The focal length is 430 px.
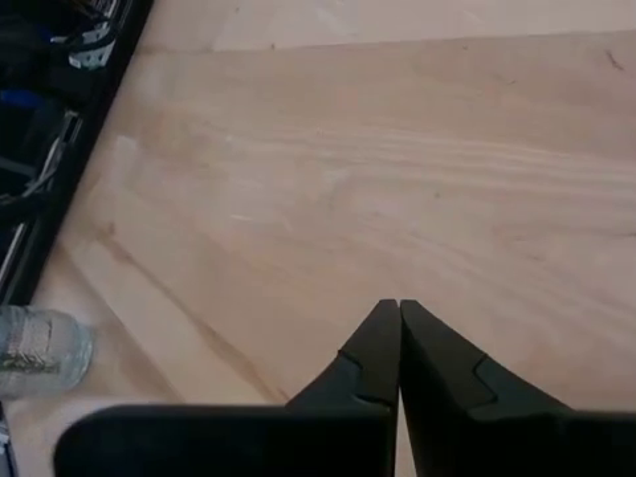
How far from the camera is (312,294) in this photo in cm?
21.7

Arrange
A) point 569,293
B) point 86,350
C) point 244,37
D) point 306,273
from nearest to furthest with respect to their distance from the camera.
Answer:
point 569,293, point 306,273, point 244,37, point 86,350

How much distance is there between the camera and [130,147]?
0.45 metres

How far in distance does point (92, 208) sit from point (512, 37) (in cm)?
44.5

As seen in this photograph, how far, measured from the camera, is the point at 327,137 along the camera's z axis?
0.24 m

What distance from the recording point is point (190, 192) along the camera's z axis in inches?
13.16

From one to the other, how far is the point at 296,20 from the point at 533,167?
8.31 inches

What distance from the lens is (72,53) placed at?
0.50 metres

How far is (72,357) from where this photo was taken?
1.190ft

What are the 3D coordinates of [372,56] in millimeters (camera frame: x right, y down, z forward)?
(30, -99, 232)

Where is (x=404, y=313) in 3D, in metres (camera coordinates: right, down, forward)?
(0.019, 0.016, 0.093)

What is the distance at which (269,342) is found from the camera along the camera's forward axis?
0.753 feet

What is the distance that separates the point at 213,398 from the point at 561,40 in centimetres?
24.5

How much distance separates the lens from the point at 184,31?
1.412 ft

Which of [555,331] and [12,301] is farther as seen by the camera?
[12,301]

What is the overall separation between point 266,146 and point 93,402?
247 millimetres

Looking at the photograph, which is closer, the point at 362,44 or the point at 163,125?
the point at 362,44
